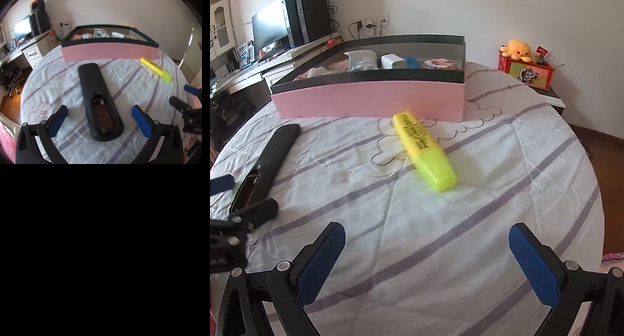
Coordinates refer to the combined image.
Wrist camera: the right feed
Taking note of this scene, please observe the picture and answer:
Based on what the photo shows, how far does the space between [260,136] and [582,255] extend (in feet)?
1.32

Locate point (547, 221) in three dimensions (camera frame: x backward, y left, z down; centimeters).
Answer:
(-11.7, -9.5, 3.9)

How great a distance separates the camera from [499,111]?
0.717ft

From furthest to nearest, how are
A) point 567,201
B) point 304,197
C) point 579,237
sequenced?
1. point 304,197
2. point 567,201
3. point 579,237

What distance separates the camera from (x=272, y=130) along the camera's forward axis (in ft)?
0.77

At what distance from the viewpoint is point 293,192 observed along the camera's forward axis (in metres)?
0.15

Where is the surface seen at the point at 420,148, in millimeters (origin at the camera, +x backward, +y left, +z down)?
(-160, -3, -16)

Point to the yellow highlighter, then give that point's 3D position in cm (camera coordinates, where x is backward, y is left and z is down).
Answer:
[425, 150], at (-15.8, -0.6, -1.4)

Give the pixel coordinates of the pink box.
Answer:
(372, 101)

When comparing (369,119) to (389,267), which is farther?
(369,119)

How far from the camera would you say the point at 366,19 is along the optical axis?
3.371ft

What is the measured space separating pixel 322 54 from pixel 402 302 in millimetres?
424

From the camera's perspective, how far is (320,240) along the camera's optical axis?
0.09 m

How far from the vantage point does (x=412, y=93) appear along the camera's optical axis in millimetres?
194

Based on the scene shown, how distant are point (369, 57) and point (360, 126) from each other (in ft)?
0.50

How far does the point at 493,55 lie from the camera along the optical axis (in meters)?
1.08

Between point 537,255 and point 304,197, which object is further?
point 304,197

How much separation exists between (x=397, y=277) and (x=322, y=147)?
0.15 m

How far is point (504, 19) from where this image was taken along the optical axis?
2.886 feet
